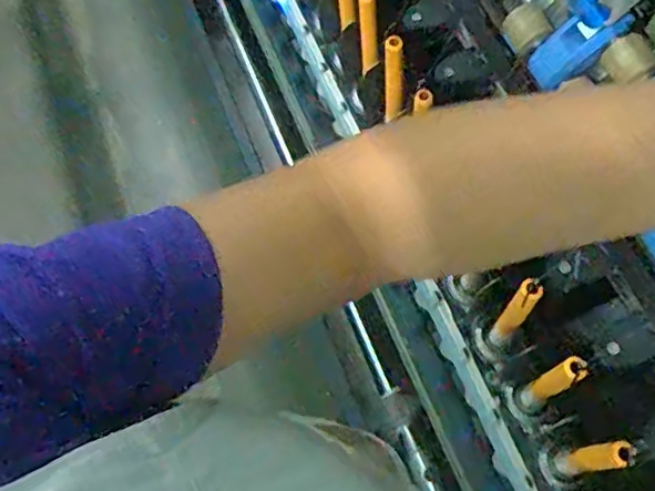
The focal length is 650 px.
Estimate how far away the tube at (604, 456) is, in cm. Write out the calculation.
Endpoints: (567, 462), (634, 452)
Actual size ≈ 5.8 cm
Size in pixels = √((634 - 567)² + (462 - 452)²) = 68 px
Distance from the camera = focal length × actual size / size in pixels = 650 × 5.8 / 68 = 55.4 cm
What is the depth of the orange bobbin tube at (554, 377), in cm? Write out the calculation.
Endpoints: (531, 396), (586, 361)
Actual size ≈ 5.7 cm
Size in pixels = √((586 - 531)² + (396 - 361)²) = 65 px
Distance from the camera = focal length × actual size / size in pixels = 650 × 5.7 / 65 = 57.0 cm
